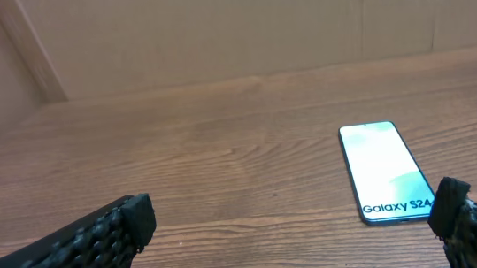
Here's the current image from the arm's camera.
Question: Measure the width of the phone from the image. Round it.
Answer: about 0.08 m

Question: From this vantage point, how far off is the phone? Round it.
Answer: about 0.29 m

